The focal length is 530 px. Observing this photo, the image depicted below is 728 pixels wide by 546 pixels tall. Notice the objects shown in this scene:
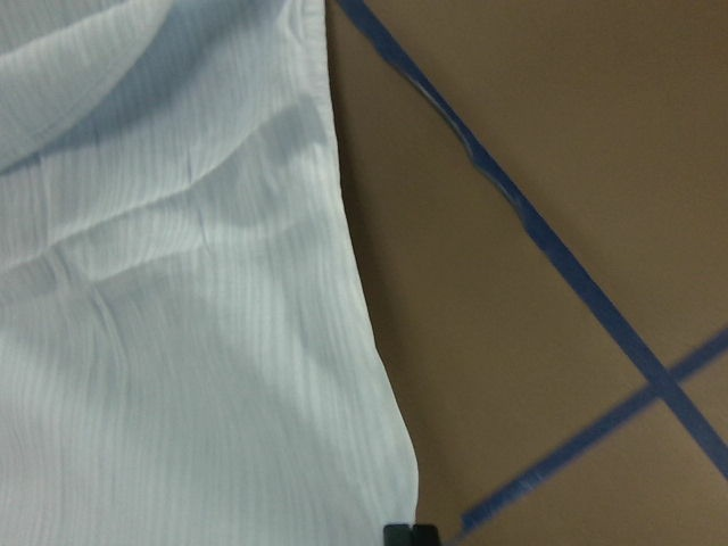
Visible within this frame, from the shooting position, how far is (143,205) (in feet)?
0.841

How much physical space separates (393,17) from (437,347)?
157mm

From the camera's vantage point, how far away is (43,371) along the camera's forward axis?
0.270 m

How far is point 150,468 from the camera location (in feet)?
0.856

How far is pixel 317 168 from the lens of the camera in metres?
0.242

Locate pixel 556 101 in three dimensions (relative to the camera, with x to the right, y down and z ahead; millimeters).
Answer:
(87, -77, 240)

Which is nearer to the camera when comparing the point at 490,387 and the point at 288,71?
the point at 288,71

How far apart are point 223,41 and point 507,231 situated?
16.0 centimetres

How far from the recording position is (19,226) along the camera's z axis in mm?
259

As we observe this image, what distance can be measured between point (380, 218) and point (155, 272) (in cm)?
11.4

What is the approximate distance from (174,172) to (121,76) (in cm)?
5.0

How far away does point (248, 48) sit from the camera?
0.243m

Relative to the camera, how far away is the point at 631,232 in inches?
9.75

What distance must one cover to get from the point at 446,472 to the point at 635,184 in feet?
0.557

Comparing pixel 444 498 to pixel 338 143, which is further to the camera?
pixel 444 498

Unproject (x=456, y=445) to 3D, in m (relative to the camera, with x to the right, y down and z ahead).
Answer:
(0.047, 0.090, 0.271)

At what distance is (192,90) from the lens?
0.247 m

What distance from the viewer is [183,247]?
0.844ft

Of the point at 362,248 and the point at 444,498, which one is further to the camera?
the point at 444,498

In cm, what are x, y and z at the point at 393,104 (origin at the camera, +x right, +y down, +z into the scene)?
(1.3, -7.8, 24.4)

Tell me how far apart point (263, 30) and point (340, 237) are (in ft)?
0.332
